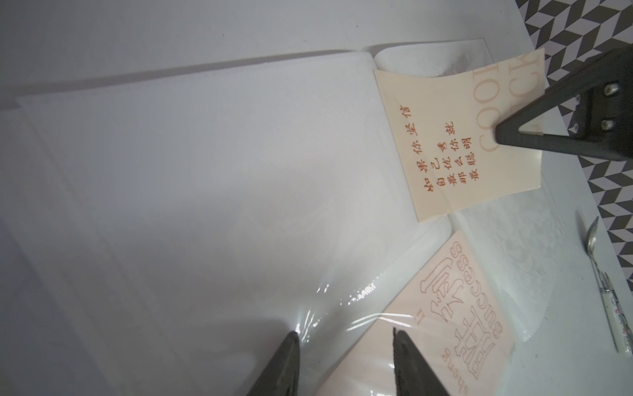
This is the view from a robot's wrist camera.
- I'd like the distance from the camera to the point at x=89, y=203. Reply in plain English.
- Approximately 8.3 cm.
- The point at x=65, y=293 further away than the point at x=408, y=89? Return a boolean.
- False
- Camera-to-point at x=417, y=92 range? Reply in plain English.
- Depth: 18.7 cm.
- Is the point at x=314, y=315 farther from the camera than the point at x=223, y=337, or is it the other way around? Reply in plain English.
- That would be the point at x=314, y=315.
